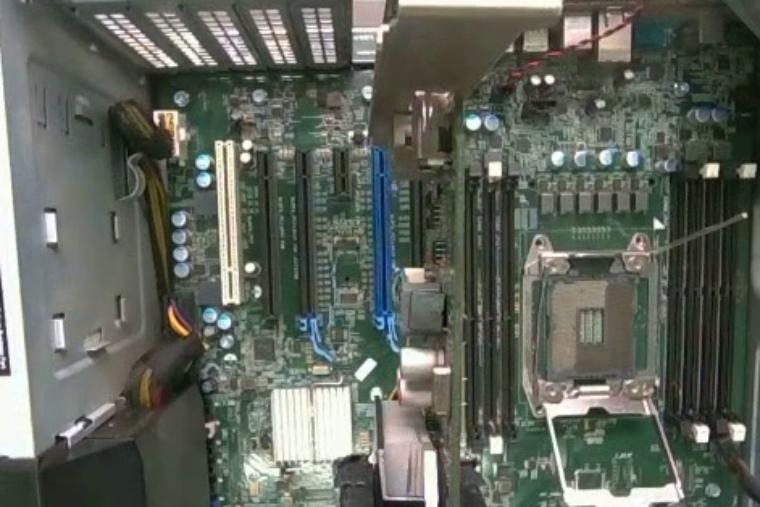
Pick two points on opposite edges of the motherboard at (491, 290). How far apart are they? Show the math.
Real size ≈ 31.7 cm
Edges: (176, 290), (746, 290)
Size in pixels = 746 − 176 = 570 px
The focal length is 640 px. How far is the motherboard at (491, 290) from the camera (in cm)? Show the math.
Depth = focal length × real size / size in pixels = 640 × 31.7 / 570 = 35.6 cm
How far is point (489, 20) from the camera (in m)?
0.093
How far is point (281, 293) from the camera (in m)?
0.349
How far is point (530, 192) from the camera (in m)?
0.347
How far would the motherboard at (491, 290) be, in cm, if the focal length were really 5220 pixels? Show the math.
Depth = focal length × real size / size in pixels = 5220 × 31.7 / 570 = 290.3 cm
